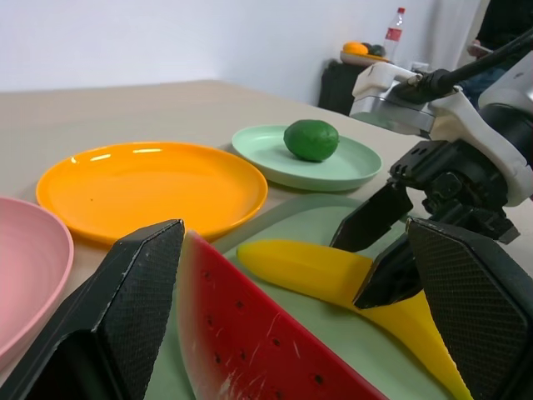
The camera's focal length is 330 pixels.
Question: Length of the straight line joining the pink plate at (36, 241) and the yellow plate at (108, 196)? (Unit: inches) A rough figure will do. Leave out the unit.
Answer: 4

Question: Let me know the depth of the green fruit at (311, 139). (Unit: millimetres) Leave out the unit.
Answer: 406

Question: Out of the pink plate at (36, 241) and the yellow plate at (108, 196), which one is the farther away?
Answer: yellow plate

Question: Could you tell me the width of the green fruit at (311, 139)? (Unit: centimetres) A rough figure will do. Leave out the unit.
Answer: 7

